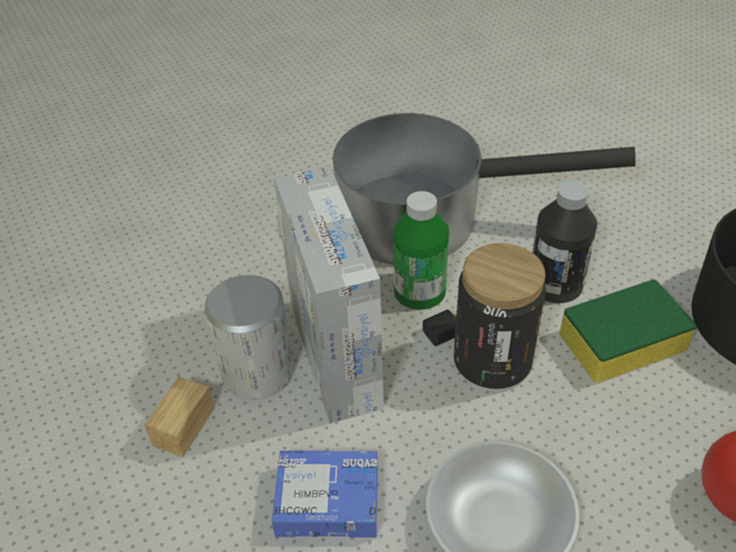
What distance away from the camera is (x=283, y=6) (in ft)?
4.602

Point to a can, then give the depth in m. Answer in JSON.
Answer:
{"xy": [250, 336], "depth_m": 0.764}

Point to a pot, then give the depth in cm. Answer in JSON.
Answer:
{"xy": [435, 168], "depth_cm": 105.4}

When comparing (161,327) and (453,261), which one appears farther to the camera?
(453,261)

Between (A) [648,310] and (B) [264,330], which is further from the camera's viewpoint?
(A) [648,310]

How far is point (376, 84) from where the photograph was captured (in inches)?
48.37

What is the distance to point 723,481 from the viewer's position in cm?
69.6

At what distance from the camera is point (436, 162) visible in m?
1.046

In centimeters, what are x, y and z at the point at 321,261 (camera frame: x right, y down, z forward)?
(-3.9, -1.2, 70.6)

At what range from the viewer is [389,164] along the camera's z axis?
3.473 feet

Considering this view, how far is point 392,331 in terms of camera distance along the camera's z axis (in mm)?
894

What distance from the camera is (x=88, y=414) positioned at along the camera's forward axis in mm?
830

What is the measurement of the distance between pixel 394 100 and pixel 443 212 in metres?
0.339

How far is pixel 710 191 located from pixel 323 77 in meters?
0.569

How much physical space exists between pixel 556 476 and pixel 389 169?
473mm

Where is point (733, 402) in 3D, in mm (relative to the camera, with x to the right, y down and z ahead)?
(359, 124, 818)

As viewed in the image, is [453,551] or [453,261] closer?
[453,551]

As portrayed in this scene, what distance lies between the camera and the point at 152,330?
0.904 metres

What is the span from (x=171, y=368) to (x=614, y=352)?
449 millimetres
